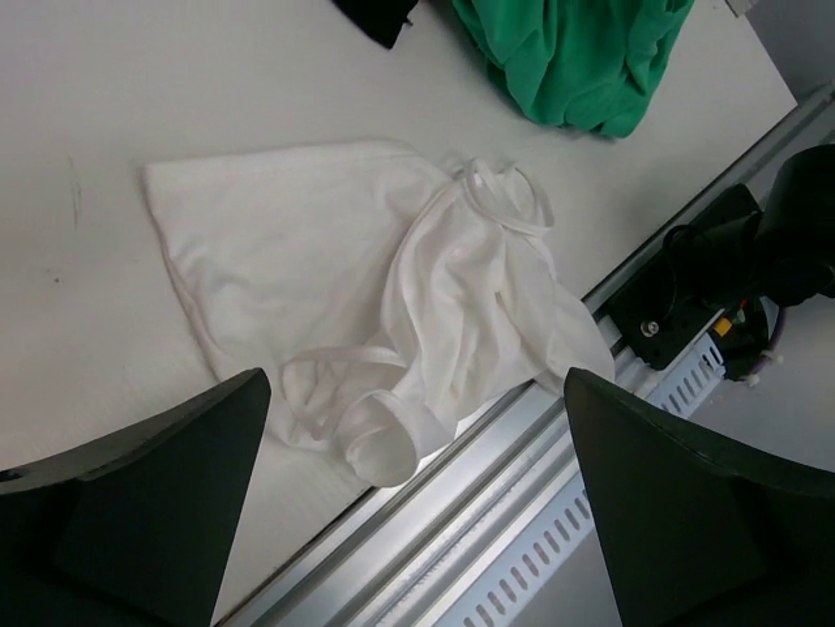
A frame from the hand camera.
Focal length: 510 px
The forward offset of the green cloth seen at [581, 64] from the gripper's fingertips along the approach axis is 0.29 metres.
With respect to the fingers, the green cloth seen at [581, 64] is located on the right.
